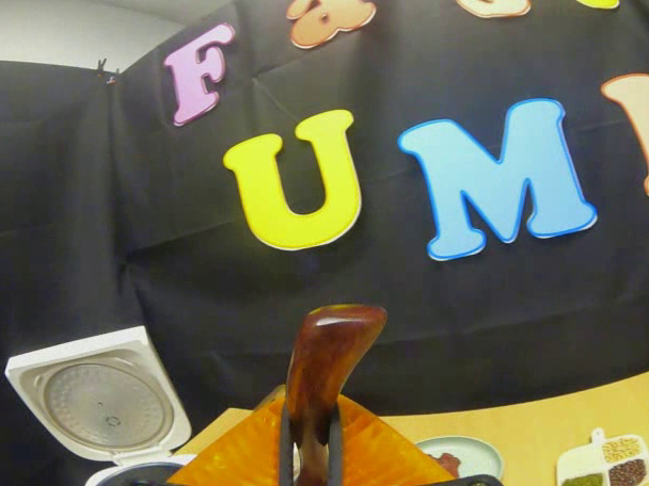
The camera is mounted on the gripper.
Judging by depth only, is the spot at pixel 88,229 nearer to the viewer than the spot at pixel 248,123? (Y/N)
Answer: N
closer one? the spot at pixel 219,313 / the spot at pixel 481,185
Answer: spot at pixel 481,185
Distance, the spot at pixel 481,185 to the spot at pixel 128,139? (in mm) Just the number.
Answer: 1033
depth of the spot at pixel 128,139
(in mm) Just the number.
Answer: 946
